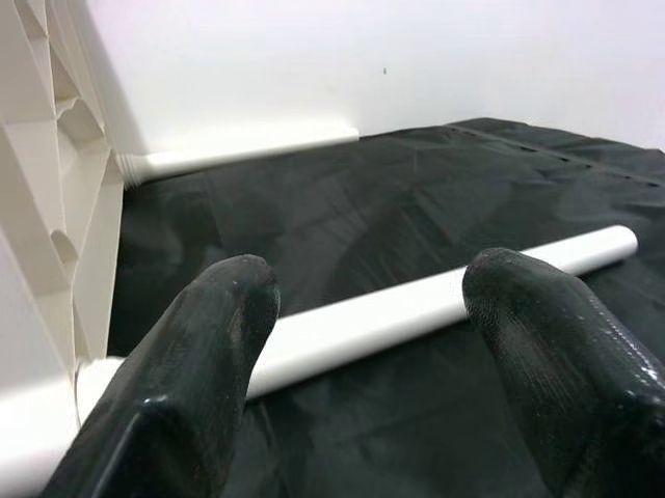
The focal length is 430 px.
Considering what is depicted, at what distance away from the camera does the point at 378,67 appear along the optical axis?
74.8cm

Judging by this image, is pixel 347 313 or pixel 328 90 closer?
pixel 347 313

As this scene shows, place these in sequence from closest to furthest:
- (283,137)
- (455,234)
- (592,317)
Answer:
(592,317), (455,234), (283,137)

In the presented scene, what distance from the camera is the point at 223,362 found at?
6.5 centimetres

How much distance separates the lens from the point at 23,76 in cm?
28.7

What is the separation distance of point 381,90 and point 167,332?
77.0 cm

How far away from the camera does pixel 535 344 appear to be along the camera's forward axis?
7.1cm

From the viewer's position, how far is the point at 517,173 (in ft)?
1.759

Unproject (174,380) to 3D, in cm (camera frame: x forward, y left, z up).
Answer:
(5.8, 2.2, -1.8)

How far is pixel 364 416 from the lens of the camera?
215 mm

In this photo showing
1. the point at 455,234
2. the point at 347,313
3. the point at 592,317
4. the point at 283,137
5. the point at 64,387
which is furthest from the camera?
the point at 283,137

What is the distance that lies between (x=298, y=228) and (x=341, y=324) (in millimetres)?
186

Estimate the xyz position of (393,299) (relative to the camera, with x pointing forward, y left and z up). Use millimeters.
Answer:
(270, -37, -34)

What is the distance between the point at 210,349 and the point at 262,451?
0.158m

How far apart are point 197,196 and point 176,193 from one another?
0.040 m

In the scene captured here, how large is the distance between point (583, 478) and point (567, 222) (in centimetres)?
39.1

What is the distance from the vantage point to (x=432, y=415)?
0.708 ft

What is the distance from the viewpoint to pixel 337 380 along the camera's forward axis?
237 millimetres

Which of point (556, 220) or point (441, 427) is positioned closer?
point (441, 427)

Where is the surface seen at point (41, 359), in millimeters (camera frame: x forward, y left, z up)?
(190, 133, -52)

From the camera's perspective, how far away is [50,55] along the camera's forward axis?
0.321 meters

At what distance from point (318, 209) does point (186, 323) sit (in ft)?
1.330

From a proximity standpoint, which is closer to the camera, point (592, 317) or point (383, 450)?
point (592, 317)
